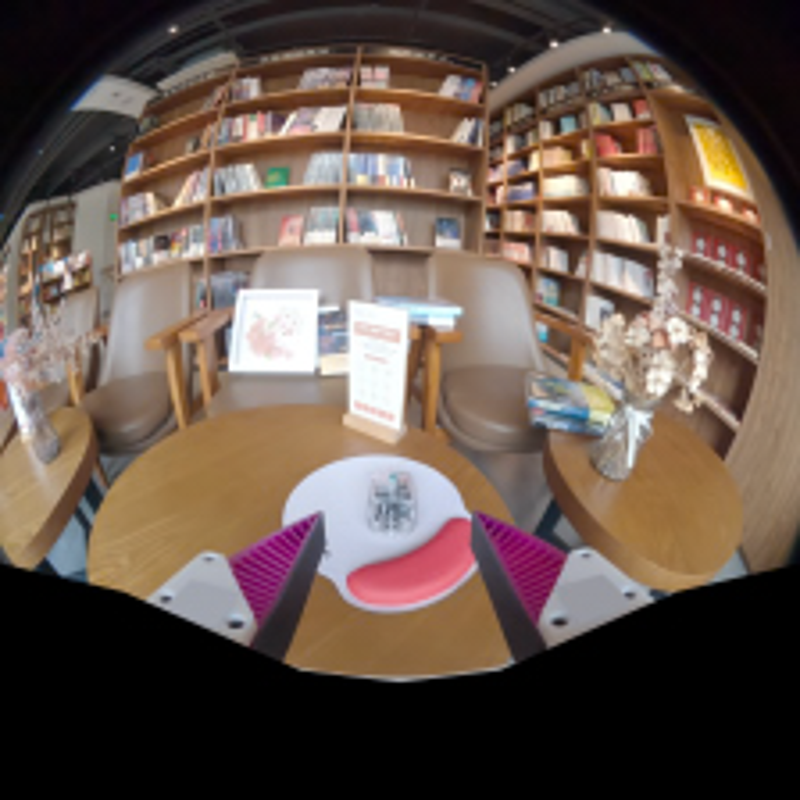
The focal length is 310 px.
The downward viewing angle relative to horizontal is 28 deg.
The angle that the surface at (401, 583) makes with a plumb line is 87 deg.
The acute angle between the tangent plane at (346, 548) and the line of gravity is 90 deg.
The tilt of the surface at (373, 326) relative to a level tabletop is 89 deg.
